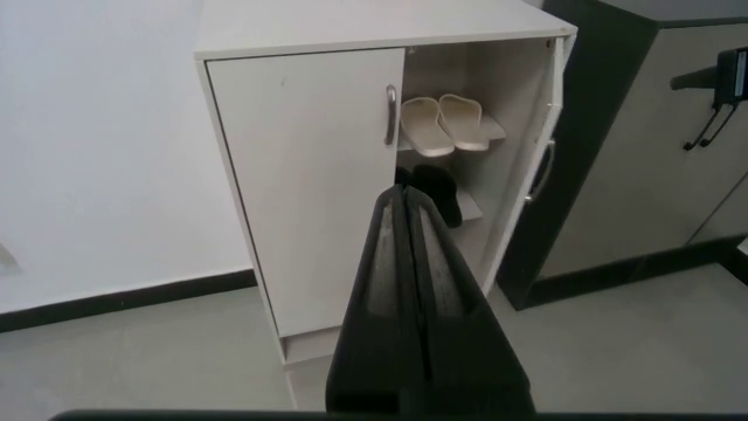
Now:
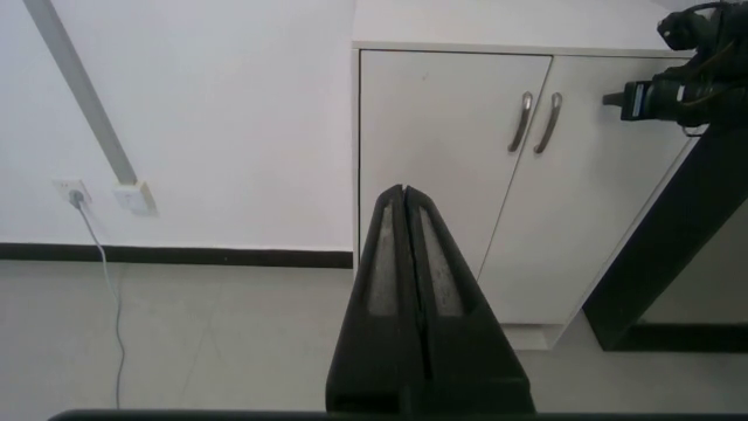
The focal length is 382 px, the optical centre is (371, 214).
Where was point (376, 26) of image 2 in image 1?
[219, 33]
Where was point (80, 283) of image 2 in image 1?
out of view
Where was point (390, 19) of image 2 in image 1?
[235, 24]
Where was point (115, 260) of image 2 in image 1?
out of view
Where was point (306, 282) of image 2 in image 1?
[219, 308]
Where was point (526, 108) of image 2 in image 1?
[392, 100]
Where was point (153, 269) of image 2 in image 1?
[31, 333]
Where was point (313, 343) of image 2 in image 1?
[237, 371]
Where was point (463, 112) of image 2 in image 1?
[330, 113]
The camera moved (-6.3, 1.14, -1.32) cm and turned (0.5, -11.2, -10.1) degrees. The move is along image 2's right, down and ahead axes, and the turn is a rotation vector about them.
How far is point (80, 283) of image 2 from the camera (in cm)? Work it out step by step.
Same point in image 1: out of view, so can't triangulate
Depth by eye ≈ 120.2 cm
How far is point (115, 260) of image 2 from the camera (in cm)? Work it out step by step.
Same point in image 1: out of view, so can't triangulate
Depth by eye ≈ 125.3 cm
